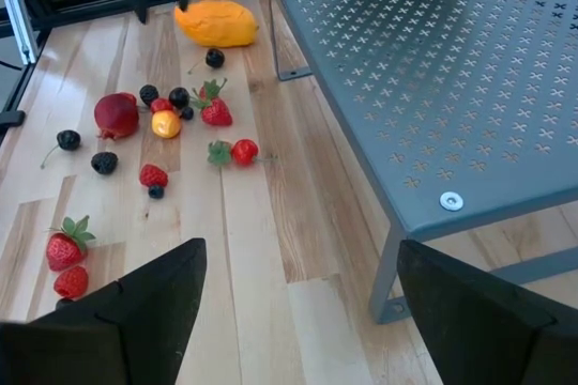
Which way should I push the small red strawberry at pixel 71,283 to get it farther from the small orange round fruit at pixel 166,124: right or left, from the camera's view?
left
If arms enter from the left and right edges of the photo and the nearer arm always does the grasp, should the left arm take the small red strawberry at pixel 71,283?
yes
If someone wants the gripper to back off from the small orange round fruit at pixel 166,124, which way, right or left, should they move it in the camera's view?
right
